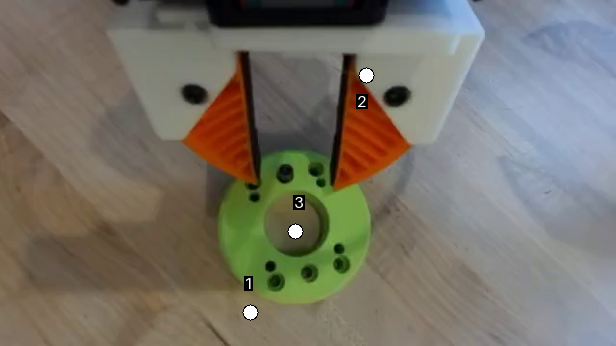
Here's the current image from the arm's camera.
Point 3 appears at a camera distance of 22.7 cm.
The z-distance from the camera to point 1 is 21.8 cm.
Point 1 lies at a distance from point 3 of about 5.7 cm.
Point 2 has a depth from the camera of 13.1 cm.
